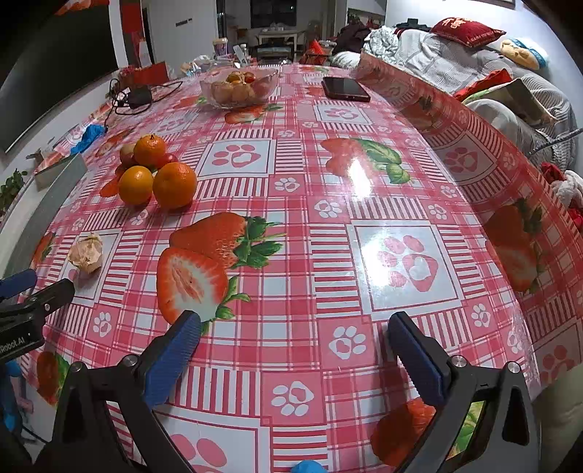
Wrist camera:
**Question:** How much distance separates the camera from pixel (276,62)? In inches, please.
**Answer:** 26.6 inches

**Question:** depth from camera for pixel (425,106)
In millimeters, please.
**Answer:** 255 millimeters

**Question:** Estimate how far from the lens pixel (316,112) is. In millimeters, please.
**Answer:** 271 millimeters

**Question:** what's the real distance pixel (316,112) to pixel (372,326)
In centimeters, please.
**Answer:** 28.2 centimeters

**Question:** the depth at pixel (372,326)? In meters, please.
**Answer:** 0.111 meters

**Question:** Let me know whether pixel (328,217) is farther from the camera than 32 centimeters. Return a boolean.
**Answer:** false

